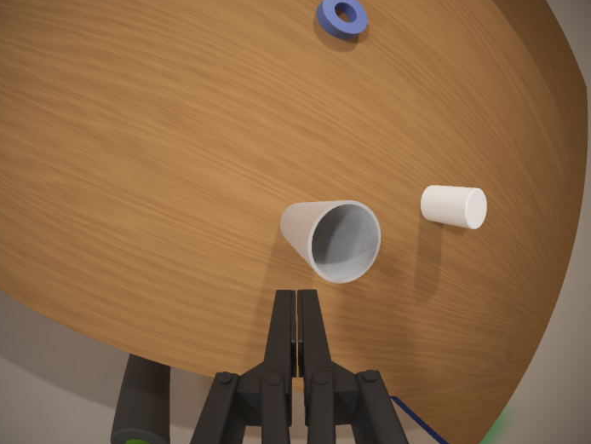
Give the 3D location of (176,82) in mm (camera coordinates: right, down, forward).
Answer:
(-123, -144, 250)

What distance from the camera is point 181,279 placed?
0.925 ft

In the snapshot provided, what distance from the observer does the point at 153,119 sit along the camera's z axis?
0.248 meters

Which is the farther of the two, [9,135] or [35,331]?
[35,331]

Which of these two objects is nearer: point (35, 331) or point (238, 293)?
point (238, 293)

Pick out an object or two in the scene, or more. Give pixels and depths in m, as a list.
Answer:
- cup (334,237): 0.292 m
- cylinder (454,205): 0.320 m

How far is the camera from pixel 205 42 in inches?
9.91

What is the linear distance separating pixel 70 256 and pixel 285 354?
27.8 centimetres

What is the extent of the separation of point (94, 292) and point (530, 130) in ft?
2.924

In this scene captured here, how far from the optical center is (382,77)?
0.332 m

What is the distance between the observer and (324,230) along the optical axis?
31.0 centimetres

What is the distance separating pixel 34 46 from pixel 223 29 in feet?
0.762

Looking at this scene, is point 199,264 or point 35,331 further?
point 35,331

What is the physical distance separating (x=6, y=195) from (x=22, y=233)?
4.8 centimetres

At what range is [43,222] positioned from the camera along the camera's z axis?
218 mm

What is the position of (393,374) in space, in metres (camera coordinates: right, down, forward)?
(0.171, 0.266, 0.422)

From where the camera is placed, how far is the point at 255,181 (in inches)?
11.64

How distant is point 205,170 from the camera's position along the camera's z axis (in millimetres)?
275
